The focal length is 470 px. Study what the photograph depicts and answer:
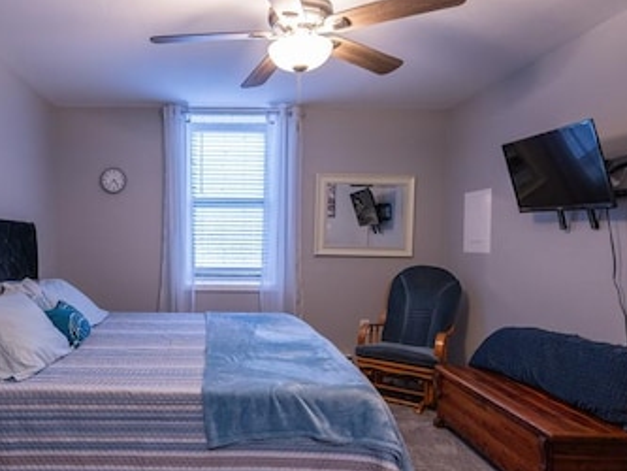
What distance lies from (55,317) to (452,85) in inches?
130

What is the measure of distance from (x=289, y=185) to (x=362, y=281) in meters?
1.12

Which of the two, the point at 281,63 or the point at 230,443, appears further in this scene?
the point at 281,63

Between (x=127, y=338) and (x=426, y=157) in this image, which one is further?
(x=426, y=157)

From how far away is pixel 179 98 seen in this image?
3.92m

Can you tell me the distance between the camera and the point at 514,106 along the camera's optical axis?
12.2ft

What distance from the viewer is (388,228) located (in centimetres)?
457

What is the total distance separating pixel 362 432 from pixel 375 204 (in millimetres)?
2962

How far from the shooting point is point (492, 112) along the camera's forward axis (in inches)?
158

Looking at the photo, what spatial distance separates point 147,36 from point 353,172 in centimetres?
232

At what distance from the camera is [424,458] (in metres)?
2.84

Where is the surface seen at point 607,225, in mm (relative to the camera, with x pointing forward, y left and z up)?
(2911, -1510, 45)

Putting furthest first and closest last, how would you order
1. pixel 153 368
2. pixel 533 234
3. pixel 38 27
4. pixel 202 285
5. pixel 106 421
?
pixel 202 285, pixel 533 234, pixel 38 27, pixel 153 368, pixel 106 421

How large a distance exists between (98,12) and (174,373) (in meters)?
1.86

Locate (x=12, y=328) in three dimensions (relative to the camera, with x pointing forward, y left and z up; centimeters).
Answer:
(177, 126, -39)

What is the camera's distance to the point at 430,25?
2844mm

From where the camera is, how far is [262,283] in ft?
14.1

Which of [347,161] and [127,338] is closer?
[127,338]

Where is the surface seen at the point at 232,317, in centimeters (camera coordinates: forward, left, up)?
(322, 58, -57)

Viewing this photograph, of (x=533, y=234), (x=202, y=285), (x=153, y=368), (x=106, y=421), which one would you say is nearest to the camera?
(x=106, y=421)

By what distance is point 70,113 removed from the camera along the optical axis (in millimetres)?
3993

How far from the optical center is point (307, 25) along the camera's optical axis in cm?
220

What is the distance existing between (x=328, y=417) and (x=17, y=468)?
46.2 inches
